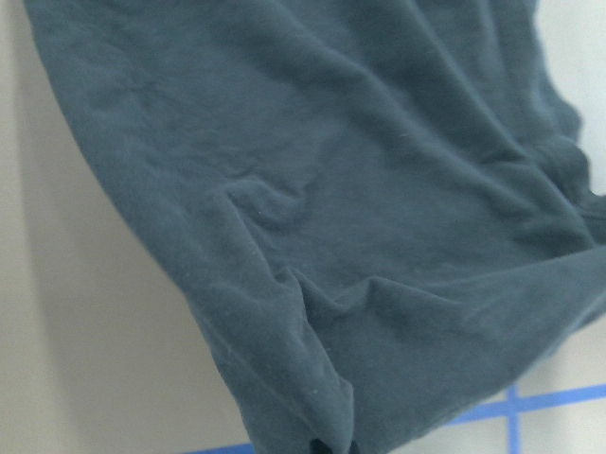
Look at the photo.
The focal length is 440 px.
<question>What is the distance between the camera and pixel 490,416 (cm)?</question>
<answer>31.3 centimeters</answer>
<question>Quick one: depth of pixel 501,87 (cm)?</question>
<answer>30.1 centimeters</answer>
<question>What's the extra depth of pixel 537,426 beyond pixel 370,219 (cm)?</question>
<answer>6.4 centimeters</answer>
<question>What distance separates pixel 276,141 from the camera (cm)?</question>
<answer>26.5 centimeters</answer>
<question>How far back from the lens is pixel 133,275 (cm)?</question>
<answer>24.6 centimeters</answer>
